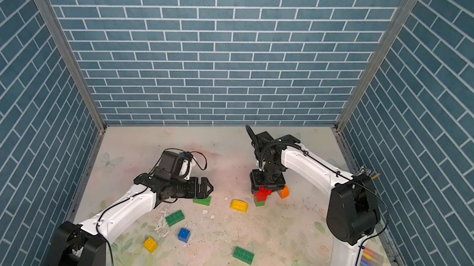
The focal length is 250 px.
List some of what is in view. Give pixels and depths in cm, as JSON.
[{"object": "small blue lego brick", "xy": [184, 234], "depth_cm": 85.6}, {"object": "yellow rounded lego brick", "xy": [236, 204], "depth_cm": 95.0}, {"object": "small yellow lego brick", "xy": [151, 245], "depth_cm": 83.3}]
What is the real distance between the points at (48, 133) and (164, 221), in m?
0.509
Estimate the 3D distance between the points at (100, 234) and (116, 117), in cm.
89.2
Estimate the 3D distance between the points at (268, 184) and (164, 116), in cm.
65.8
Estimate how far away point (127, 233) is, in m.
0.894
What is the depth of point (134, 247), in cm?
86.2
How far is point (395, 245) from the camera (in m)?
0.915
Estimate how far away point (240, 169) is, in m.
1.085
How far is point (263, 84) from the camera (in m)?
1.089
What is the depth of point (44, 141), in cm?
84.5
